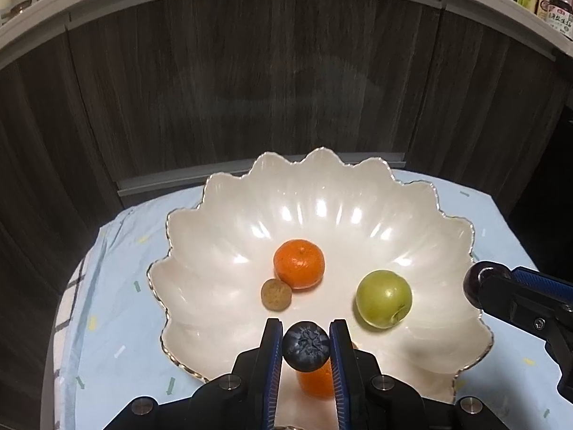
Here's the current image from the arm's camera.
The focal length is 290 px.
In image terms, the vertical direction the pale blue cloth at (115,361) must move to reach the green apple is up.
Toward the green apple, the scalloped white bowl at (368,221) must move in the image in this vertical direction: down.
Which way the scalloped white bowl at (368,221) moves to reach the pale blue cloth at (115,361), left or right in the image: left.
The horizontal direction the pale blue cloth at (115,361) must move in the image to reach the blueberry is right.
